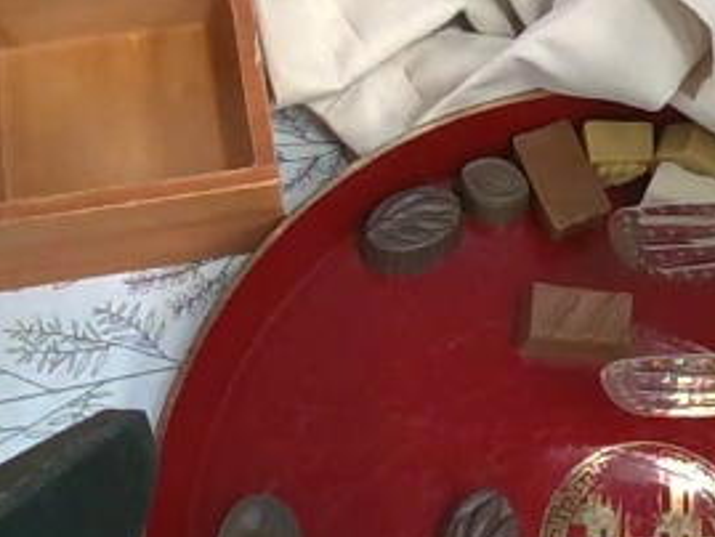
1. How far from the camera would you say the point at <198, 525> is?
Close to 336 millimetres.
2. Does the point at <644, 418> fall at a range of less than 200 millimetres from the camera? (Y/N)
N
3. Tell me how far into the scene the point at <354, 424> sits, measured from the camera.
354 millimetres, roughly.
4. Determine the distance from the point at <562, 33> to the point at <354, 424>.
About 134 millimetres.
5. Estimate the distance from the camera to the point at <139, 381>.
The point at <139, 381> sits about 365 millimetres away.
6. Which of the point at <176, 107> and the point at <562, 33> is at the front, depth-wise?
Looks like the point at <562, 33>.
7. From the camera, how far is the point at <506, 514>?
Its depth is about 334 millimetres.
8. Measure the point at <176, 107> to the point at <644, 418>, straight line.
It's about 187 millimetres.
